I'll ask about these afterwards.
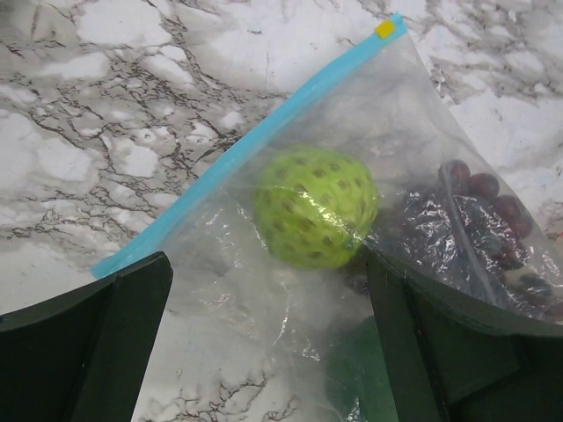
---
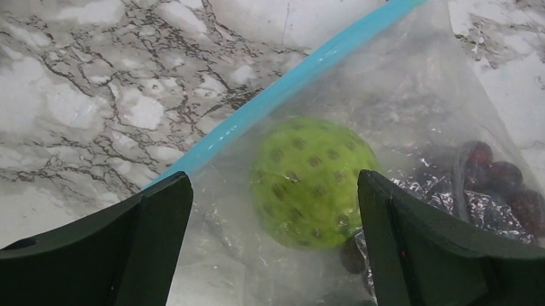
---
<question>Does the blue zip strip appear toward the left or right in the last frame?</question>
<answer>Right.</answer>
